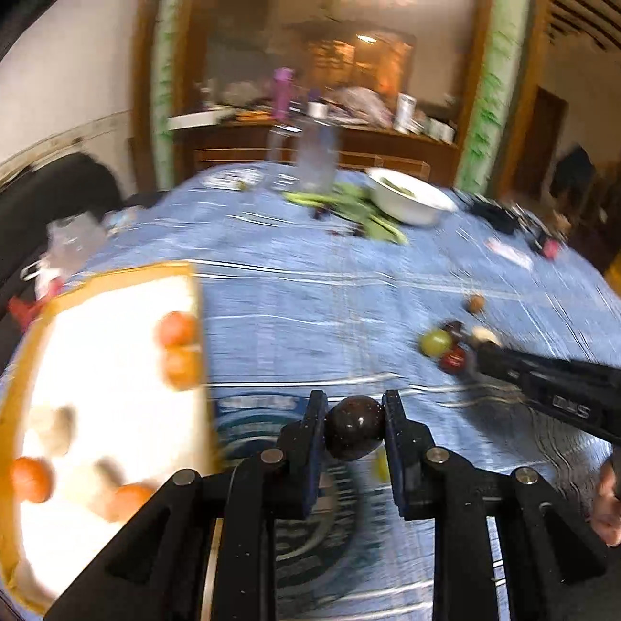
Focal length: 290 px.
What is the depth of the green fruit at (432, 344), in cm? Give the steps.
Real span: about 2.8 cm
Edge pixels: (423, 353), (448, 332)
Apparent span = sqrt((448 - 423)^2 + (353 - 332)^2) = 33 px
Depth = focal length * real span / apparent span = 290 * 2.8 / 33 = 24.6 cm
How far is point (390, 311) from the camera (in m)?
0.286
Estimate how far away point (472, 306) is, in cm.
30.0
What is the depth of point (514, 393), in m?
0.229
